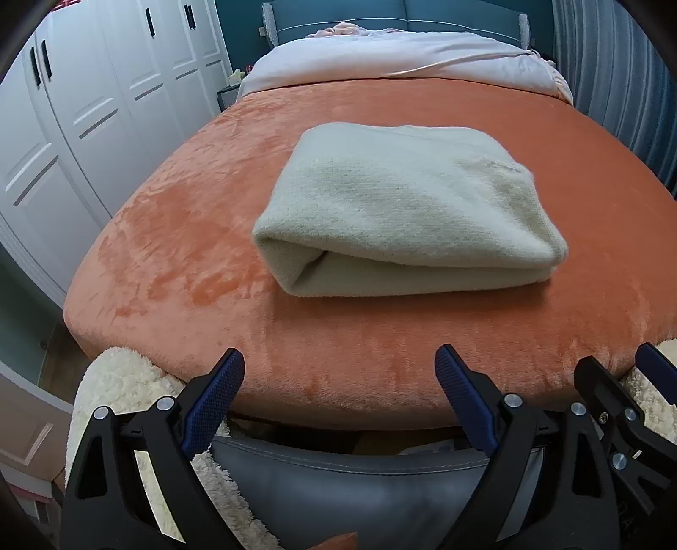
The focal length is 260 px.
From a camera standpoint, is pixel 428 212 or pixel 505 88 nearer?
pixel 428 212

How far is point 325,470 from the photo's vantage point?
154 mm

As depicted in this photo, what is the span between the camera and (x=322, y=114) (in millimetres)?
505

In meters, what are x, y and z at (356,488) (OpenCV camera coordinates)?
(0.014, 0.152, 0.141)

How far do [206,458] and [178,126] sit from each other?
1607mm

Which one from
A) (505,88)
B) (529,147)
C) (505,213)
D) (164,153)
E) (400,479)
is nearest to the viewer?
(400,479)

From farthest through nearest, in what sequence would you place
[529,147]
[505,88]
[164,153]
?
1. [164,153]
2. [505,88]
3. [529,147]

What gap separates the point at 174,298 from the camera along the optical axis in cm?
21.6

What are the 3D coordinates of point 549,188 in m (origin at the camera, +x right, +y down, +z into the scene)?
(0.309, -0.128, 0.270)

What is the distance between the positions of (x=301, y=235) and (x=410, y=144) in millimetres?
138

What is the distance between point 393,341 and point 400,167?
123mm

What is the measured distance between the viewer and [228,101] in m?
1.44

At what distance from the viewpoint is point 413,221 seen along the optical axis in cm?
15.1

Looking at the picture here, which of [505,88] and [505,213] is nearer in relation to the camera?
[505,213]

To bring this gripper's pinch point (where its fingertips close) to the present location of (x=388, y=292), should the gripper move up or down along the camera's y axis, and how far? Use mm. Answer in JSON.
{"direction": "up", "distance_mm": 23}

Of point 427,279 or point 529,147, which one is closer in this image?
point 427,279

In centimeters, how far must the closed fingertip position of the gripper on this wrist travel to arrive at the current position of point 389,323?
6.6

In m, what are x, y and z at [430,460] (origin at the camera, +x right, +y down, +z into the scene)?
(0.071, 0.139, 0.152)

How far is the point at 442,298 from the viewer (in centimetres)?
19.0

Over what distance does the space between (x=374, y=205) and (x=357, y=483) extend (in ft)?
0.63

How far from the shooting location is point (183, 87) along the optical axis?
3.429 ft

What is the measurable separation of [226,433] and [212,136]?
0.62 meters

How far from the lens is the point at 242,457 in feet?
0.53

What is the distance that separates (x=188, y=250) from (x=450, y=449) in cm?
39.5

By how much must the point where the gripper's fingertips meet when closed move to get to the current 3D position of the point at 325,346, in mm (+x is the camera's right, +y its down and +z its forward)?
(-8, 15, 50)

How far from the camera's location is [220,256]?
0.24 m

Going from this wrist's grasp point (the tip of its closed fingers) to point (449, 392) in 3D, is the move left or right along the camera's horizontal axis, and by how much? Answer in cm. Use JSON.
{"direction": "right", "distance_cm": 4.5}
